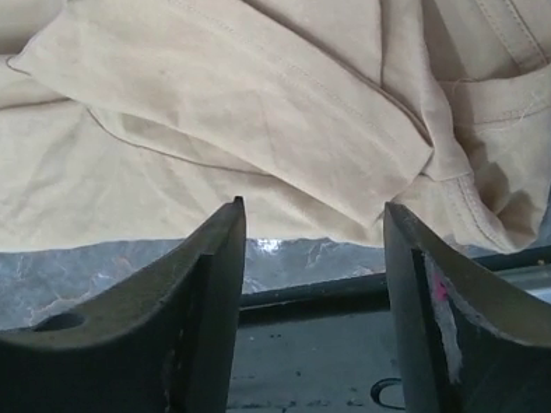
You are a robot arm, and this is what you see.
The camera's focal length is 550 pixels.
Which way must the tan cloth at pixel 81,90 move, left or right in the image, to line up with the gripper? Right.
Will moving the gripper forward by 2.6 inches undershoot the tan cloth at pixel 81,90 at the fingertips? Yes.
